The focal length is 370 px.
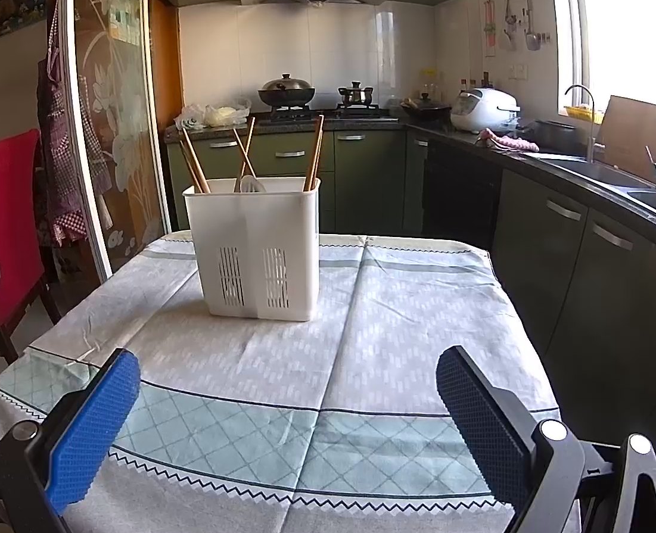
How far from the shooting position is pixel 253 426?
29.1 cm

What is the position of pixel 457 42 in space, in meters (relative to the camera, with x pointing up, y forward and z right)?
(1.380, 1.895, 0.861)

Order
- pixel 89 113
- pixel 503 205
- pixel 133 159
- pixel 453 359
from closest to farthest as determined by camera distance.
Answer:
1. pixel 453 359
2. pixel 89 113
3. pixel 503 205
4. pixel 133 159

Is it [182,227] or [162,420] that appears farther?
[182,227]

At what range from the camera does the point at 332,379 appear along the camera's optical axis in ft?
1.126

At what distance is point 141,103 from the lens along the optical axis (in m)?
1.380

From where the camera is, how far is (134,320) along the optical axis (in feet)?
1.378

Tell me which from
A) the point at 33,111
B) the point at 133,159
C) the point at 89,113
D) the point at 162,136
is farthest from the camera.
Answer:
the point at 33,111

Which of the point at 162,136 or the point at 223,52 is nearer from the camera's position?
the point at 162,136

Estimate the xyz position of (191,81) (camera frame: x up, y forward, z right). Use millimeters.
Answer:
(1180, 2002, -840)

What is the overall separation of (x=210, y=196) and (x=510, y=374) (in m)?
0.364

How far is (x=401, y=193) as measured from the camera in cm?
201.3

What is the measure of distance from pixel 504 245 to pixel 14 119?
3.137 meters

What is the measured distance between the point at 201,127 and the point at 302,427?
6.304 ft

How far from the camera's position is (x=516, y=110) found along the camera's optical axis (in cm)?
144.1

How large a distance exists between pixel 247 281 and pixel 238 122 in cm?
177.4

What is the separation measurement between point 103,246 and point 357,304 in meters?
0.902

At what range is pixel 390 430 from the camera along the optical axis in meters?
0.287

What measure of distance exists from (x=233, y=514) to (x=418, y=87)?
8.378 feet

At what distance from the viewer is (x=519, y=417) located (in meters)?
0.074

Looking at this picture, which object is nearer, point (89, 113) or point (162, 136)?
point (89, 113)

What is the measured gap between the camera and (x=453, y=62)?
199.1cm

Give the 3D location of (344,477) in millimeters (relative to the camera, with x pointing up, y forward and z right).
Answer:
(-160, 246, 16)
